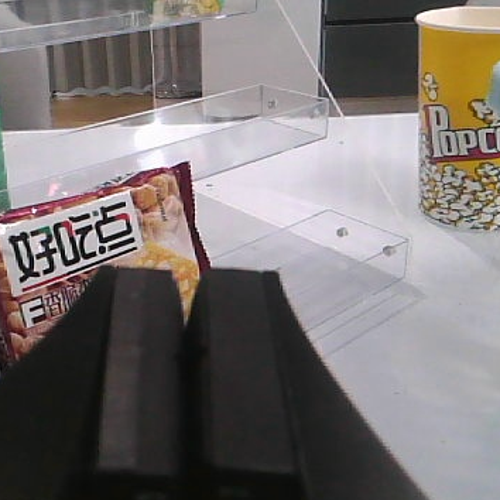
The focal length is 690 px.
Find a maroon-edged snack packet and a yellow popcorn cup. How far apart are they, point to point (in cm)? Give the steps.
Maroon-edged snack packet: at (33, 259), depth ≈ 34.9 cm
Yellow popcorn cup: at (472, 149), depth ≈ 56.5 cm
Offset across the image ≈ 31.4 cm
Depth offset = 56.5 - 34.9 = 21.6 cm
Distance = sqrt(offset across the image^2 + depth offset^2) = sqrt(31.4^2 + 21.6^2) = 38.1 cm
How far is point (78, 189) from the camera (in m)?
0.394
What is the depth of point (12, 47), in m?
0.437
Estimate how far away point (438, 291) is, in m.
0.505
